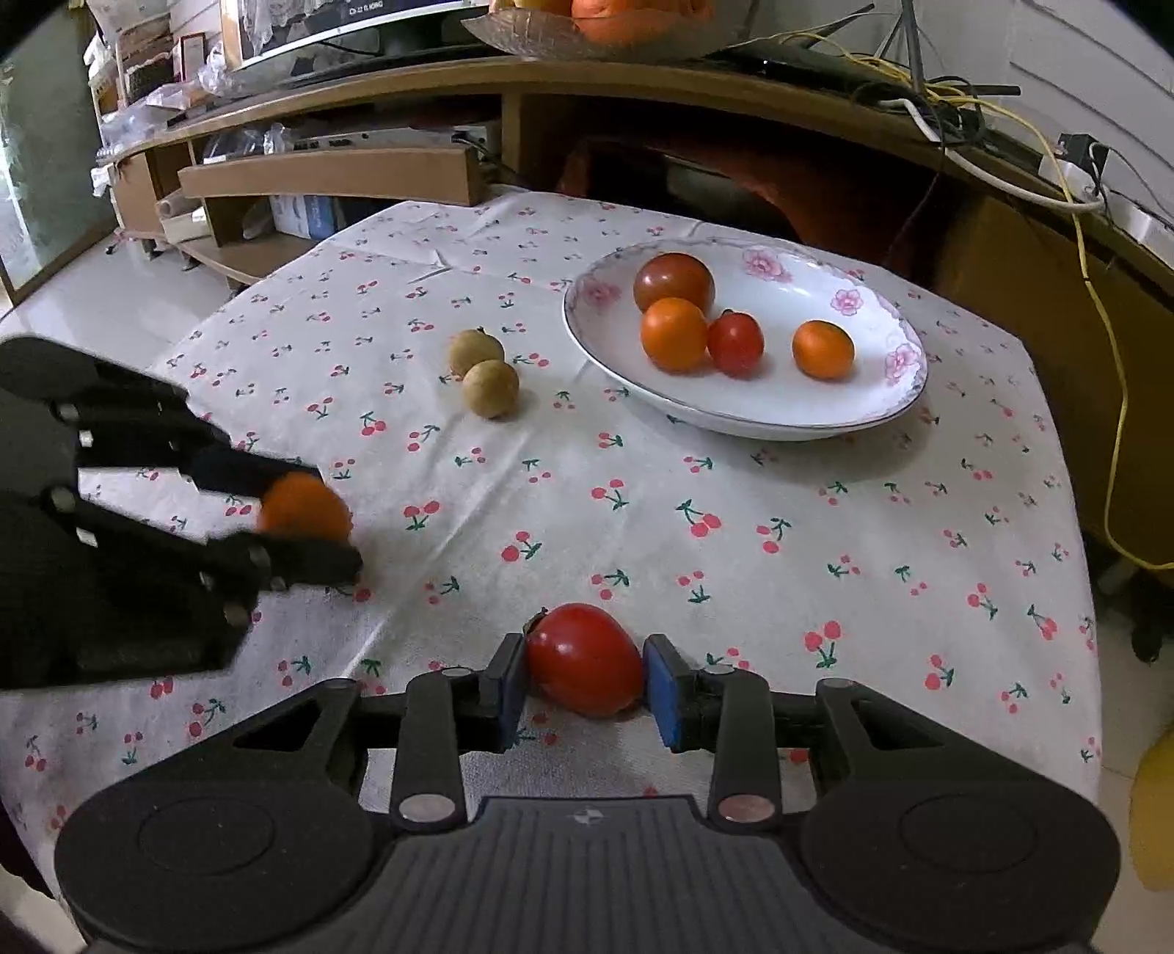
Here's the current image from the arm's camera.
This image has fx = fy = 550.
**Question:** In photo terms, if a rope tied to the flowered white plate near [780, 286] is pulled rightwards, does the flowered white plate near [780, 286] move toward the centre or away from the centre?
**Answer:** Away from the centre.

**Question:** If an object sitting exactly at the photo's centre swapped places with the flowered white plate near [780, 286], which way would the flowered white plate near [780, 286] move, left or right?
**Answer:** Left.

